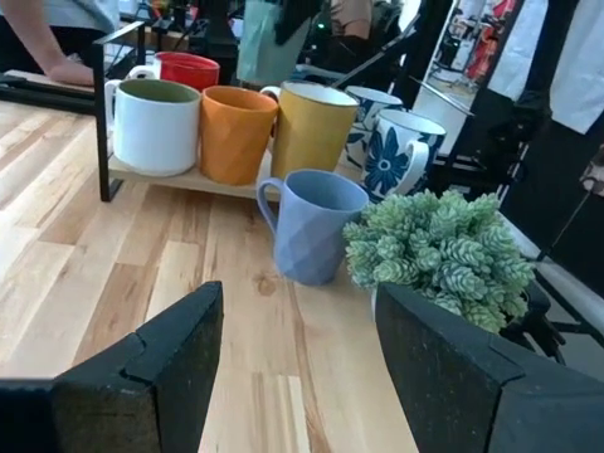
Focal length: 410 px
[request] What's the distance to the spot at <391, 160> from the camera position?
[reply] The camera sees the spot at <391, 160> at a depth of 496 mm.
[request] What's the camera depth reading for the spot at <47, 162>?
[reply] The spot at <47, 162> lies at roughly 525 mm from the camera.
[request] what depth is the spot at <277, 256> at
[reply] From the lens, the spot at <277, 256> is about 448 mm away.
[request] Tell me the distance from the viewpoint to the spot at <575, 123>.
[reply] The distance from the camera to the spot at <575, 123> is 2380 mm.
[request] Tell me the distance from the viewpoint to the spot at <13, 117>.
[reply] Looking through the camera, the spot at <13, 117> is about 619 mm away.
